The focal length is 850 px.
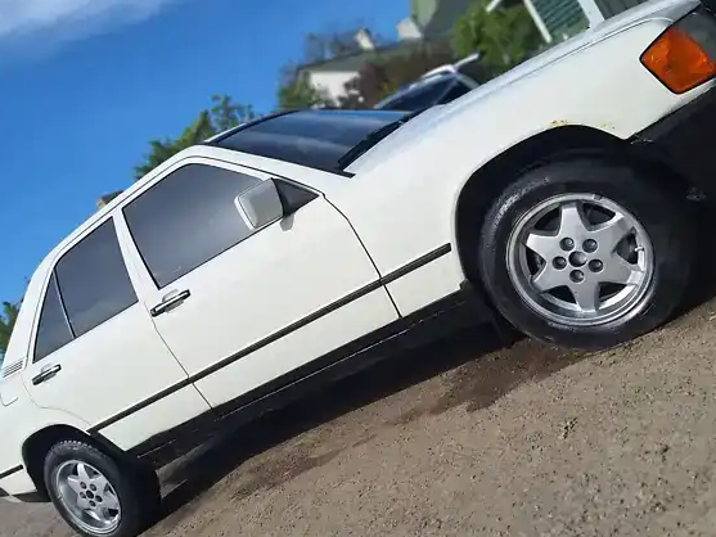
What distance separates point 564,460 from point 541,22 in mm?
15097

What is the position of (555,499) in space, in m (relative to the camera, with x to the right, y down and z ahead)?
(0.64, 0.75, 2.76)

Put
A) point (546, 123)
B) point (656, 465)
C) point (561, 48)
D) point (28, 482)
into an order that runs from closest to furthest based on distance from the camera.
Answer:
point (656, 465)
point (546, 123)
point (561, 48)
point (28, 482)

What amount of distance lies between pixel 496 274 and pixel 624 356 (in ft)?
2.04

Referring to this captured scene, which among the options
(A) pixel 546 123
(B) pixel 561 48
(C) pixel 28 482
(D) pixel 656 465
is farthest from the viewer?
(C) pixel 28 482

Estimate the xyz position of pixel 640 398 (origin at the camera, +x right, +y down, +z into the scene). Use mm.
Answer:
(1032, 476, 3093)

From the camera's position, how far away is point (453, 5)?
2591 inches

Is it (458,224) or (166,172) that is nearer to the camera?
(458,224)

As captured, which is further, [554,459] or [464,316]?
[464,316]

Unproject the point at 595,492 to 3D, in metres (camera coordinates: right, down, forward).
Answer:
(0.75, 0.71, 2.68)

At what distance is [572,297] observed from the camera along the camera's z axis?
3557mm

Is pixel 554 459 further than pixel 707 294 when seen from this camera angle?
No

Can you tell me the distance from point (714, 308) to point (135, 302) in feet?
9.36

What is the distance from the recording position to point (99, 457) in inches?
191

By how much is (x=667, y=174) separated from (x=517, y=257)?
27.2 inches

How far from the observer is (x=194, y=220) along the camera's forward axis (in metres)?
4.35

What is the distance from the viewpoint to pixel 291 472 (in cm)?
452

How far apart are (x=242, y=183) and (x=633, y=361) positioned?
2025 mm

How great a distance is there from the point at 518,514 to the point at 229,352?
1932 mm

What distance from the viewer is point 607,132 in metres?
3.35

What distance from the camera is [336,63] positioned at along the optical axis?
63896 millimetres

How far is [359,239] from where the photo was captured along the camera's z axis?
3787 millimetres

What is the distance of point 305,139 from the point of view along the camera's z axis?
14.7ft
